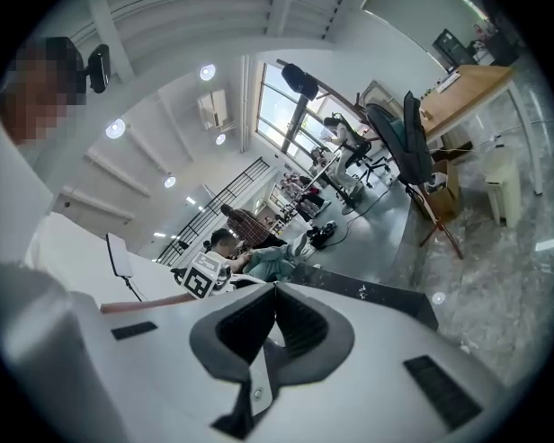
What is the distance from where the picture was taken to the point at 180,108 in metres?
3.283

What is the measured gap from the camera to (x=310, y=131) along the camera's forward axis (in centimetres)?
427.0

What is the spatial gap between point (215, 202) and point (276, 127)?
432.9 centimetres

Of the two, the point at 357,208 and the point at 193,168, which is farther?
the point at 193,168

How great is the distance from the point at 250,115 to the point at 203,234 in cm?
539.9

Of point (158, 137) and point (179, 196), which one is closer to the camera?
point (158, 137)

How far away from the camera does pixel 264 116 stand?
4873 millimetres

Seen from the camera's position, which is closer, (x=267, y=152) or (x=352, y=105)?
(x=352, y=105)

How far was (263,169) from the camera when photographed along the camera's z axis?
20.987ft

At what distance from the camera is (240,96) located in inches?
146.41

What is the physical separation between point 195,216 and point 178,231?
1234 millimetres

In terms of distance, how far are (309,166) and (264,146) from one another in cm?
232.5

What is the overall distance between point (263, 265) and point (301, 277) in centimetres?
85.9

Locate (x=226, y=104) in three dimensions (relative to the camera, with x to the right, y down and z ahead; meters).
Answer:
(-1.991, -4.609, 4.122)

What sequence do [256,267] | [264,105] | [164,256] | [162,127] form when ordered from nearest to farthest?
[256,267] < [162,127] < [264,105] < [164,256]

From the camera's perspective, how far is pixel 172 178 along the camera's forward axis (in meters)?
4.237

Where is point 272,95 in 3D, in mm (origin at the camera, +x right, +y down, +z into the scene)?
(-124, -4565, 3826)

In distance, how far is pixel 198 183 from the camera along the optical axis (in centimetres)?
565.0

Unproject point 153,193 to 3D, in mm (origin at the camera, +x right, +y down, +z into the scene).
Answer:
(-5461, -1196, 4660)

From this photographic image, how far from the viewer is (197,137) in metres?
4.786

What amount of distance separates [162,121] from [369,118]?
19.794 feet

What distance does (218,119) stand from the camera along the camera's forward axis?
3.977 meters

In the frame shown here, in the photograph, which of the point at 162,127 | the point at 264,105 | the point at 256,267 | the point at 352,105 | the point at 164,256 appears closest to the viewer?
the point at 352,105
